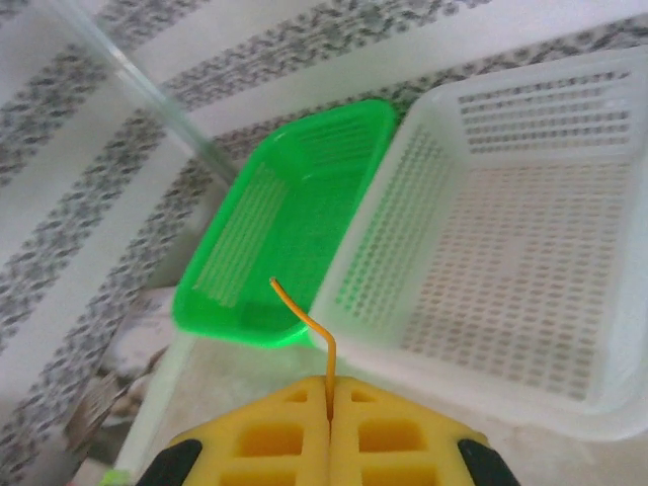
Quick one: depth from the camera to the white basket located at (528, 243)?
Depth: 16.2 inches.

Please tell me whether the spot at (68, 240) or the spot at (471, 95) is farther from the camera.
My answer is the spot at (68, 240).

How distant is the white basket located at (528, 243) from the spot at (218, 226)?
The distance is about 16.3 inches.

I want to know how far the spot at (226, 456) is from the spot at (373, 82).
My estimate is 22.3 inches.

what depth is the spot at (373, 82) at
About 21.9 inches.

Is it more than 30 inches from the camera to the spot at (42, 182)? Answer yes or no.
no

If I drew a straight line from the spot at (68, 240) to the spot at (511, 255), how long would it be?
Estimated: 25.8 inches.

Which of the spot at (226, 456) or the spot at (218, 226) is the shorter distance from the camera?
The spot at (226, 456), it seems.

